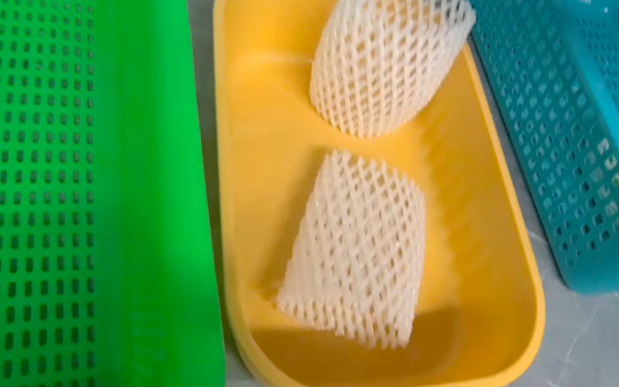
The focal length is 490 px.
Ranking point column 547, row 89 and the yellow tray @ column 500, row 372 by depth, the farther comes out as point column 547, row 89.
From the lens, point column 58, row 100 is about 29.4 cm away.
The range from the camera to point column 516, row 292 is 24.7 cm.
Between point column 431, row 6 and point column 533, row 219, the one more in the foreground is point column 431, row 6.
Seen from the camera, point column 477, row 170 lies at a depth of 28.2 cm.
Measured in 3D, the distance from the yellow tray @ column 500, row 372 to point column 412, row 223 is 9.3 cm.
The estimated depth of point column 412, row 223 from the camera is 27.6 cm.
